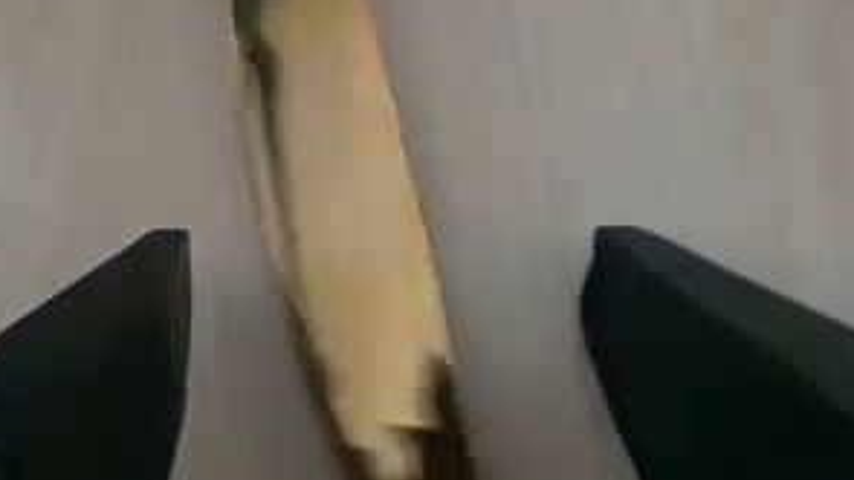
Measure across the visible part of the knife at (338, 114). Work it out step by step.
Physical size ~ 1.7 cm
Edges: (245, 138), (391, 101)
Size in the image = sqrt((391 - 245)**2 + (138 - 101)**2) = 151 px
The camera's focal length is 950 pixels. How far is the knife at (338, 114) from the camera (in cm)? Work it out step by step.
Depth = focal length * physical size / size in the image = 950 * 1.7 / 151 = 10.7 cm
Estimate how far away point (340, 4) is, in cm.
11.3
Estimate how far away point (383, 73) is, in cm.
11.0
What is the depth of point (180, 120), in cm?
11.5
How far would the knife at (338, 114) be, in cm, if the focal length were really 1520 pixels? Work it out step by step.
Depth = focal length * physical size / size in the image = 1520 * 1.7 / 151 = 17.1 cm
